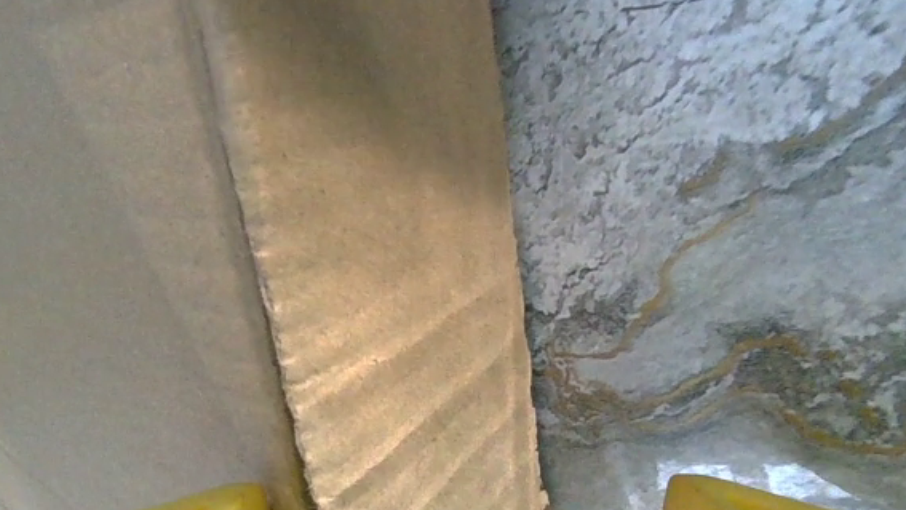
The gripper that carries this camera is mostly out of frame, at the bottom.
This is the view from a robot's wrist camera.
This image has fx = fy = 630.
Looking at the gripper, is the box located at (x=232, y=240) off to its left or its right? left
In the camera on the hand, the box is how much up or down from the gripper center line in cm? up 4.4 centimeters
